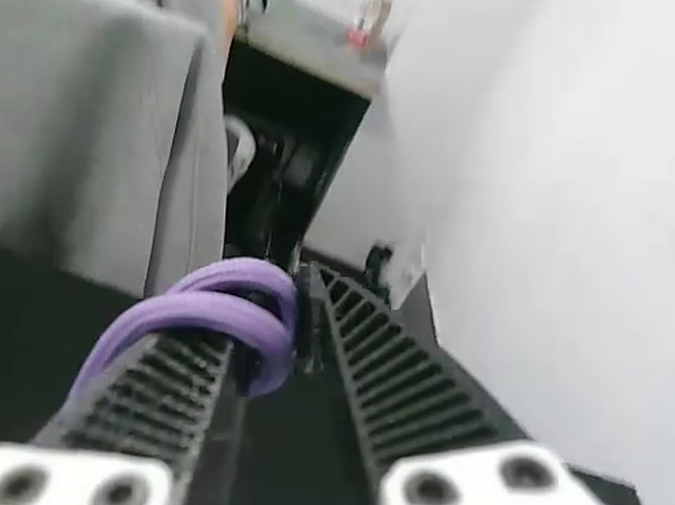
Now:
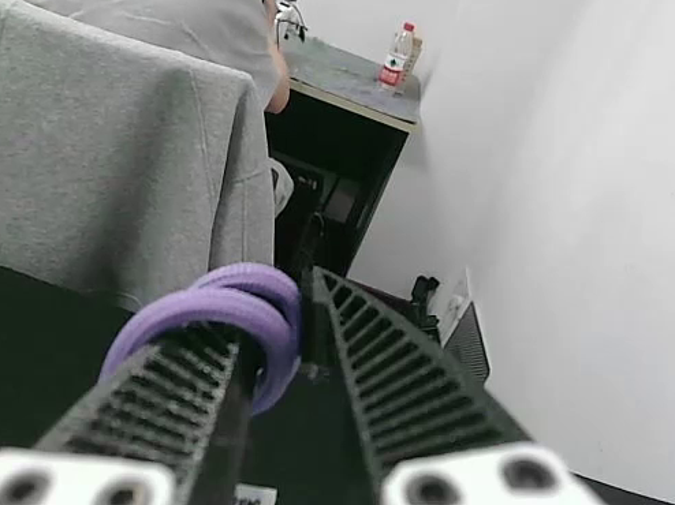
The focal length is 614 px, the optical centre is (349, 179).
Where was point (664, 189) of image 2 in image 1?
[619, 171]
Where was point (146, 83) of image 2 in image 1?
[93, 30]
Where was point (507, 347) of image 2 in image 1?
[455, 317]
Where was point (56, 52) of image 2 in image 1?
out of view
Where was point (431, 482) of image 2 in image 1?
on the gripper
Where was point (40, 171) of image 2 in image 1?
out of view
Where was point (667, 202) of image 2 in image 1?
[620, 185]
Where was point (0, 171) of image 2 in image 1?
out of view
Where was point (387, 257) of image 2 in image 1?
[343, 223]
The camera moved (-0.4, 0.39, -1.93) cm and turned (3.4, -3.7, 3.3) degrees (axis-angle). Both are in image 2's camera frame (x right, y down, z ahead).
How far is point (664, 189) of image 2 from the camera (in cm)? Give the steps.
In image 1: (619, 171)
Lens distortion: small
Corrected for the turn = (619, 171) rotated by (-3.4, 3.7, -3.3) degrees = (668, 191)
Disparity in x = 668 - 664 = 4 px, too small to triangulate
Depth by eye ≈ 102.0 cm
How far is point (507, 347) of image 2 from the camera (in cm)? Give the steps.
In image 1: (455, 317)
Lens distortion: small
Corrected for the turn = (455, 317) rotated by (-3.4, 3.7, -3.3) degrees = (507, 350)
Disparity in y = 350 - 347 = 3 px, too small to triangulate
Depth by eye ≈ 139.9 cm
